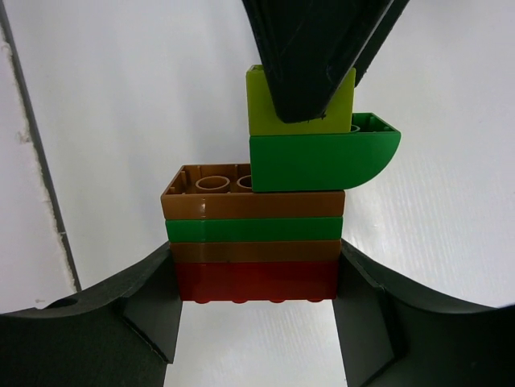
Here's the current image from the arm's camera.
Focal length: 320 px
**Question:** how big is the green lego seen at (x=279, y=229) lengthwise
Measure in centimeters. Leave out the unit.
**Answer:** 6.2

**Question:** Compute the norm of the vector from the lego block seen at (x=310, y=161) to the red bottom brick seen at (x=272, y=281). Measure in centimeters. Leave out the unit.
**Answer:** 5.0

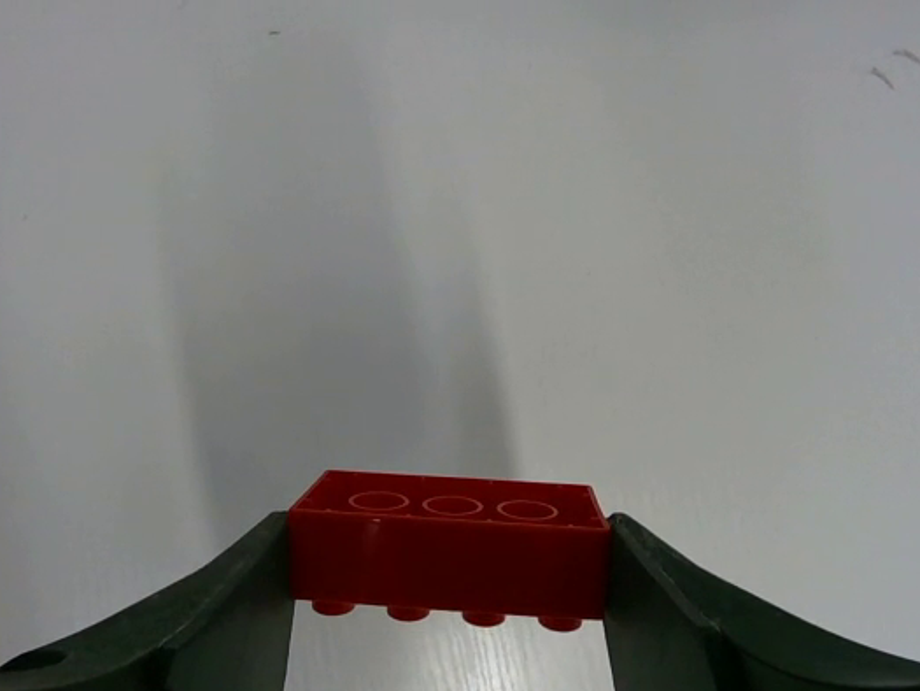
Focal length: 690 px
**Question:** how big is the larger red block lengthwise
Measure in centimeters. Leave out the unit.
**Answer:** 6.1

